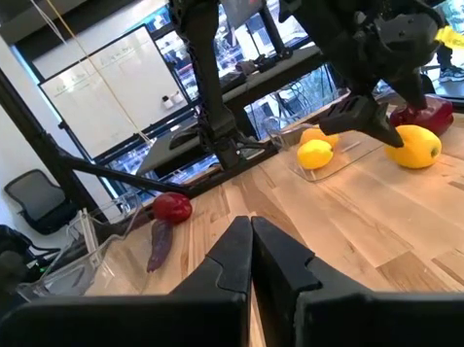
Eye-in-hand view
Should the end effector go left or right so it's aligned with the yellow lemon @ (416, 156)?
Options: left | right
Answer:
right
Is the yellow lemon @ (416, 156) still farther away than 48 cm along the line the tool tip is pointing?
Options: Yes | No
Answer:
No
